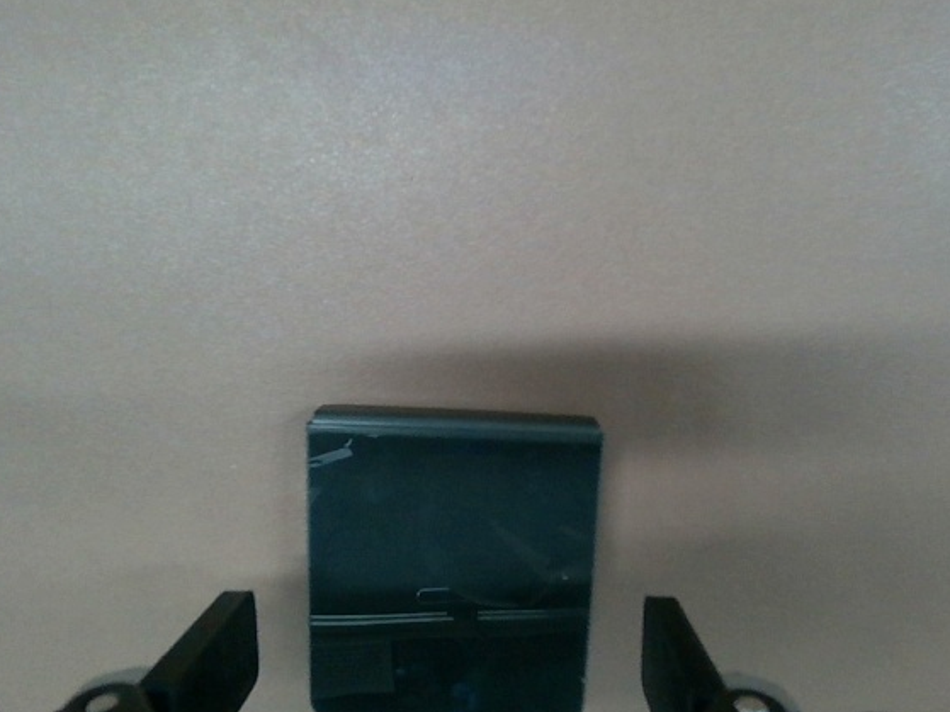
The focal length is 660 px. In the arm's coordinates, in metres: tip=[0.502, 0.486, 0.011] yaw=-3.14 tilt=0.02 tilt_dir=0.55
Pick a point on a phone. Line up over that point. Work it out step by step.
Phone: at (456, 568)
Spot straight below the gripper: (456, 608)
Gap right in the picture ~ 0.000 m
Gap up in the picture ~ 0.011 m
Picture right, in the arm's axes = (cos(yaw), sin(yaw)) = (cos(-3.14), sin(-3.14)) = (-1.000, -0.002)
Picture up, in the arm's axes = (-sin(yaw), cos(yaw)) = (0.002, -1.000)
Move = gap right * picture right + gap up * picture up = 0.000 * (-1.000, -0.002) + 0.011 * (0.002, -1.000) = (0.000, -0.011) m
New position = tip + move = (0.502, 0.486) + (0.000, -0.011) = (0.502, 0.475) m
Distance to move = sqrt(0.000**2 + (-0.011)**2) = 0.011 m
Lined up before the move (within 0.02 m)? 0.011 < 0.02, so yes
